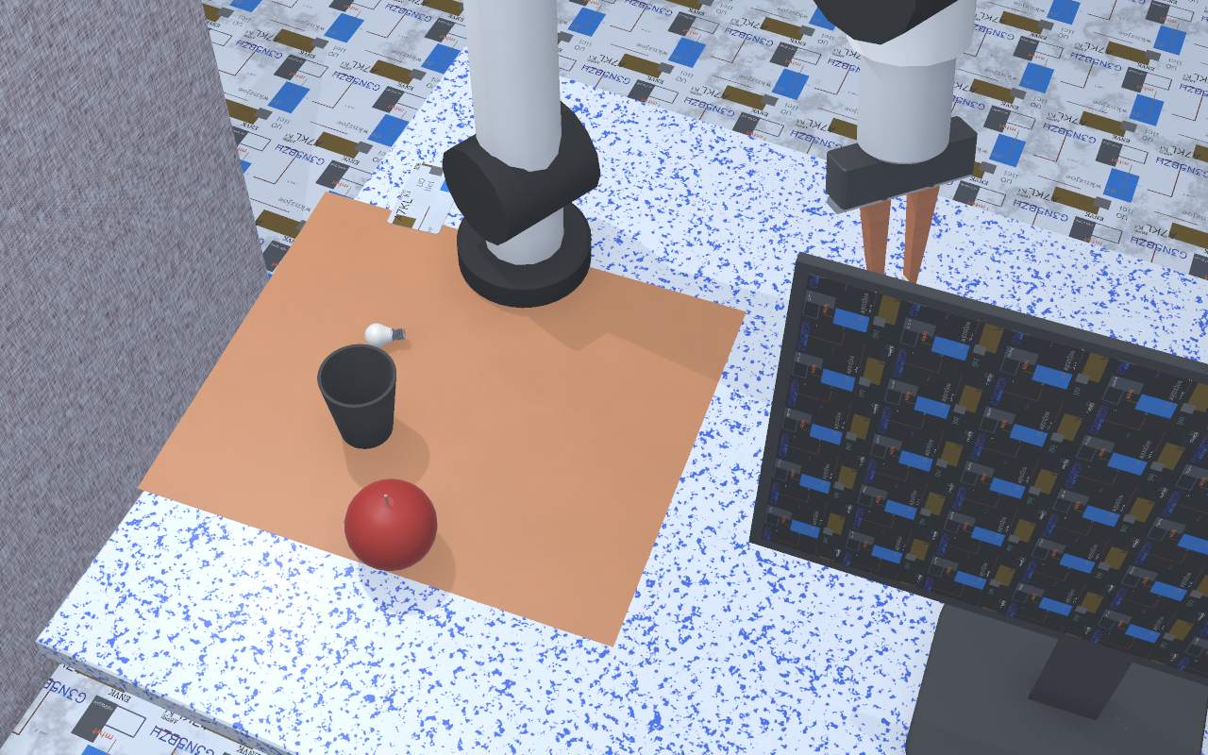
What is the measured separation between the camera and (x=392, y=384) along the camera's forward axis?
1.371 metres

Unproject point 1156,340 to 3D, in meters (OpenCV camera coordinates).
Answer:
(0.520, -0.035, 1.510)

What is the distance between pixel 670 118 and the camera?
167.6cm

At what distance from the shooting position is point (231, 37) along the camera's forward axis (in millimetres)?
2818

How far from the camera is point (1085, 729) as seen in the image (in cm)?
126.5

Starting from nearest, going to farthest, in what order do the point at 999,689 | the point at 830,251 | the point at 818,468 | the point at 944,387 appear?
1. the point at 944,387
2. the point at 818,468
3. the point at 999,689
4. the point at 830,251

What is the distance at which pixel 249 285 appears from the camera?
224.4 cm

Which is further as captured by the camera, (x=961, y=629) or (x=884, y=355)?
(x=961, y=629)

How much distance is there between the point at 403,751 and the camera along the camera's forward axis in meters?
1.257

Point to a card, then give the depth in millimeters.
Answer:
(423, 200), 1602 millimeters

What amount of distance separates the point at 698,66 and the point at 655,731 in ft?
5.681

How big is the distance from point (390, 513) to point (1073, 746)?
572 mm

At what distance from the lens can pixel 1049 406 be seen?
0.981m

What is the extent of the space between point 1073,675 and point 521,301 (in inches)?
23.63

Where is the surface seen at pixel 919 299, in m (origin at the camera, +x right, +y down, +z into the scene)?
(0.187, -0.046, 0.948)

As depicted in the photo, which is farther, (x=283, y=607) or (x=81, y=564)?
(x=81, y=564)

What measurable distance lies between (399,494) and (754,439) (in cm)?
32.8

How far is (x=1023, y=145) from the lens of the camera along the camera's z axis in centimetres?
268.5
